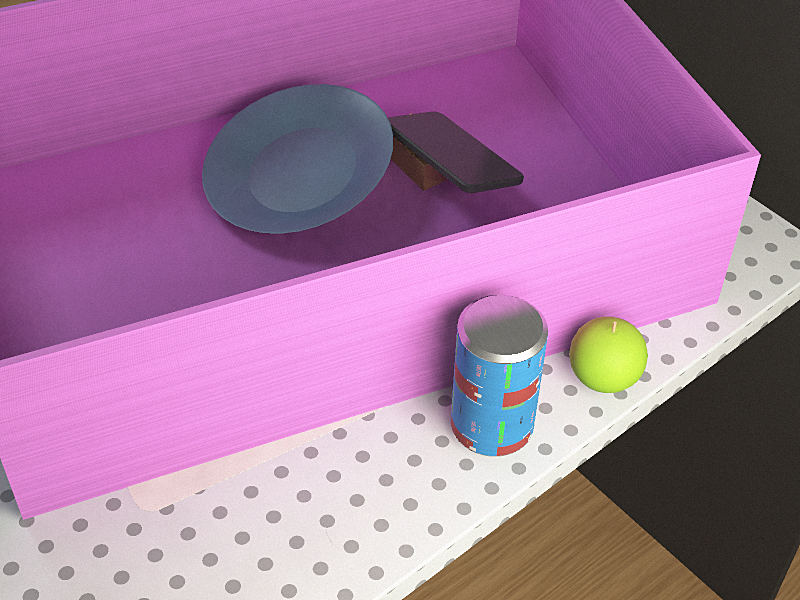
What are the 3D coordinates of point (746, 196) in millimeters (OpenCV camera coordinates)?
(275, -82, 1019)

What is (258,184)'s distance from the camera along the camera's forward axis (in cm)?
119.2

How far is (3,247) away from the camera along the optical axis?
1.14 m

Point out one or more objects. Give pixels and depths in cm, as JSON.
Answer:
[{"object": "plate", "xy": [297, 158], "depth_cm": 120.1}]

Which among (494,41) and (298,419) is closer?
(298,419)

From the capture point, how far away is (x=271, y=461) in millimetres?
995

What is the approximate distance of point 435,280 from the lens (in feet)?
3.10

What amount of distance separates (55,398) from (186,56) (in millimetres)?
443

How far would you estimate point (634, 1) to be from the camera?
1460 mm

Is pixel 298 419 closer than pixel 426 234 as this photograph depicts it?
Yes

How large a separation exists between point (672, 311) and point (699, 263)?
5.5 centimetres

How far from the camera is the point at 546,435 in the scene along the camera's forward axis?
3.330 ft

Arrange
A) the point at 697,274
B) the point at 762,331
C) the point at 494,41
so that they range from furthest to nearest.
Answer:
the point at 762,331 → the point at 494,41 → the point at 697,274

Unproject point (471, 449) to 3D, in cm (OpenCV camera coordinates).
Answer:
(5.6, 11.6, 99.7)

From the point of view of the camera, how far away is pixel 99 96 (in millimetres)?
1198

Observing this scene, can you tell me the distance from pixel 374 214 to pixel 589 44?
0.26 metres

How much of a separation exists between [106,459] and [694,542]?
1192 millimetres

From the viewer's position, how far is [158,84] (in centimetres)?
121.4
